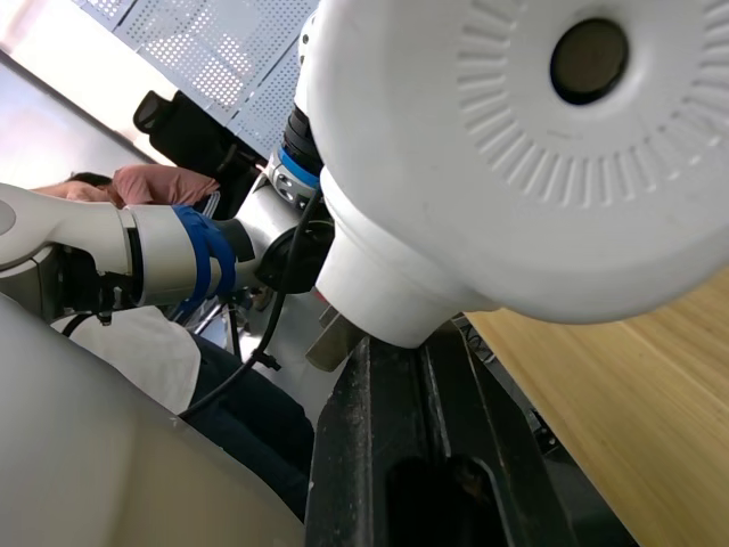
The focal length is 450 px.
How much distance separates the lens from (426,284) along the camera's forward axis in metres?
0.065

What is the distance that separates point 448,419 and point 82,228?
0.878ft

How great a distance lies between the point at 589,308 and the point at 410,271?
24mm

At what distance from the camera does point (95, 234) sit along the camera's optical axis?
0.851 feet

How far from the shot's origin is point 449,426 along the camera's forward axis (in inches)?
2.38

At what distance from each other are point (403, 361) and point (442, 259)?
0.062 ft

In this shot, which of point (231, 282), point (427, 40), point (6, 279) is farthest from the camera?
point (231, 282)

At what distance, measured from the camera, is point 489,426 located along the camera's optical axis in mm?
62

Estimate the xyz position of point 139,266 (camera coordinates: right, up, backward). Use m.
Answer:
(-0.140, 0.004, -0.272)

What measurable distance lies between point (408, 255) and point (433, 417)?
0.90 inches

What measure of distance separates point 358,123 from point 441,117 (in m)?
0.011

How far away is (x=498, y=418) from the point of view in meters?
0.063

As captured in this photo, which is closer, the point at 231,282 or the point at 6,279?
the point at 6,279

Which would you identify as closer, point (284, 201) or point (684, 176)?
point (684, 176)

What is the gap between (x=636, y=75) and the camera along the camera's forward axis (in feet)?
0.187

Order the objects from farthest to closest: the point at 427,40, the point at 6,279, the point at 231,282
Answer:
the point at 231,282 > the point at 6,279 > the point at 427,40

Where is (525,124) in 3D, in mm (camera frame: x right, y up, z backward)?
(20, 19, -56)

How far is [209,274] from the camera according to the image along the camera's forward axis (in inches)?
11.67

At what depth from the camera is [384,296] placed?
6.8cm

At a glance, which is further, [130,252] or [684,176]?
[130,252]

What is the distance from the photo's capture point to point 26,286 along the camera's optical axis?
0.761ft

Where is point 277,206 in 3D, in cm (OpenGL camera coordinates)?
(-6.6, 4.7, -32.4)
